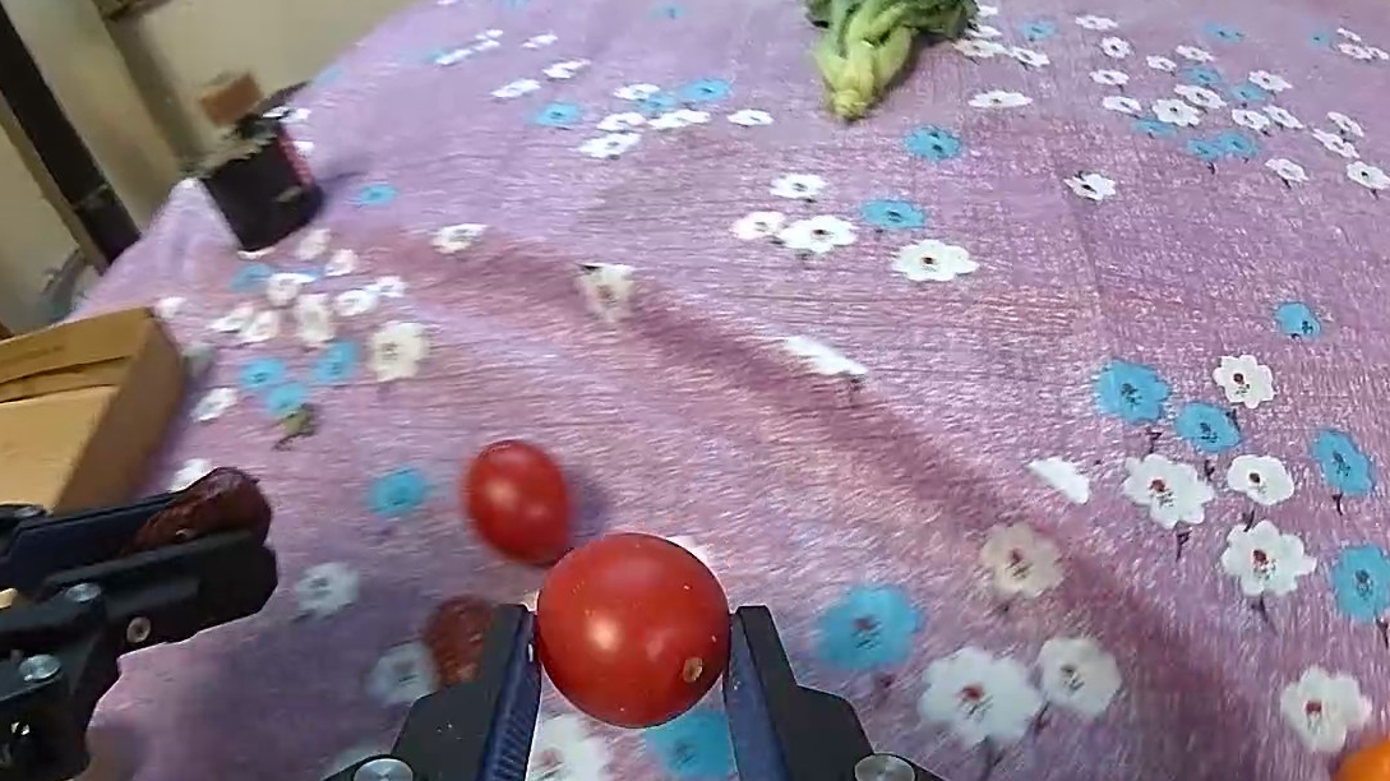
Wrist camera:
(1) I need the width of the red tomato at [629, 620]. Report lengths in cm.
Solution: 2.9 cm
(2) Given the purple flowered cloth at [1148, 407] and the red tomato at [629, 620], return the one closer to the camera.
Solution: the red tomato
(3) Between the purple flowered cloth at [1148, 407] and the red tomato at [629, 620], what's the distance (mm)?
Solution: 166 mm
